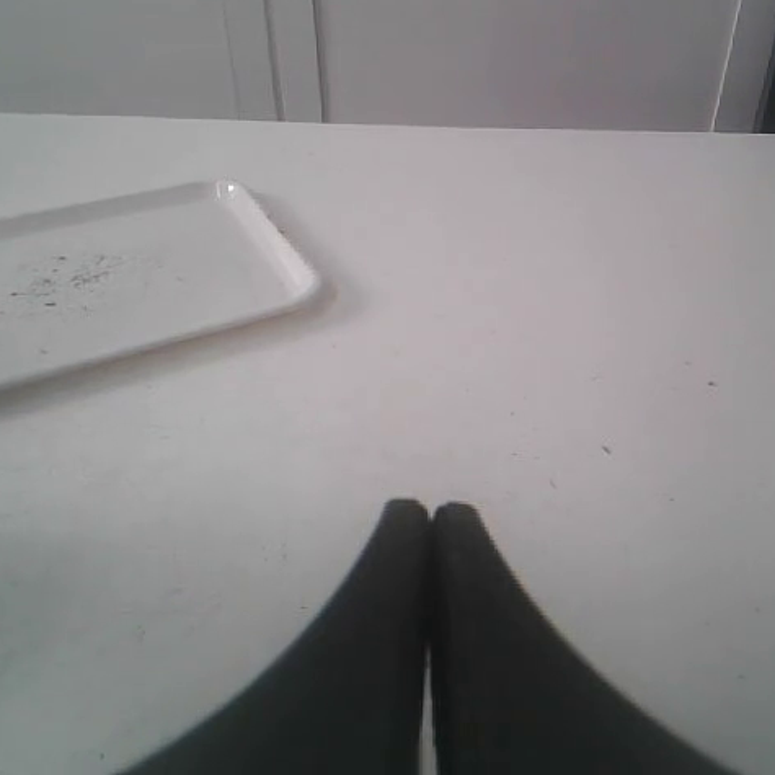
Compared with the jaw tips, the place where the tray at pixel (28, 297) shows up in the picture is higher.
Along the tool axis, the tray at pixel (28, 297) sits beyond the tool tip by 360 millimetres.
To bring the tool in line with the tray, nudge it left.
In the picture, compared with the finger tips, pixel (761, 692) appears lower.
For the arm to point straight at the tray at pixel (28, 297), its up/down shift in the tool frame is 66 millimetres down.
